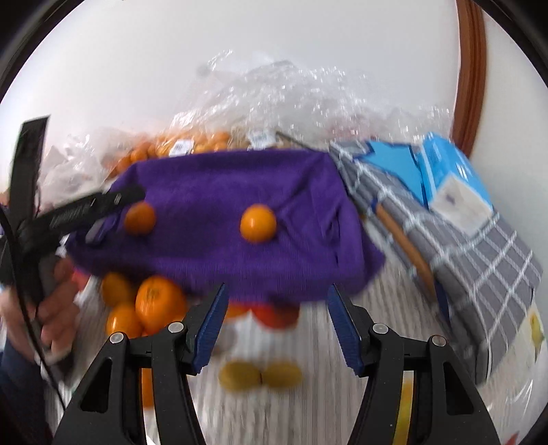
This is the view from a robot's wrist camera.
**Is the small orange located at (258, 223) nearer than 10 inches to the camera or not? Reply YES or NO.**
YES

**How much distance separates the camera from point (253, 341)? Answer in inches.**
Approximately 5.6 inches

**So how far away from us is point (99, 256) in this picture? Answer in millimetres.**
Approximately 151 millimetres

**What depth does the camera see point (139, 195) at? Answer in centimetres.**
Approximately 16.9 centimetres

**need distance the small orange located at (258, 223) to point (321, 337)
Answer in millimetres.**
Approximately 110 millimetres

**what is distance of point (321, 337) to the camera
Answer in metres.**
Approximately 0.141 metres

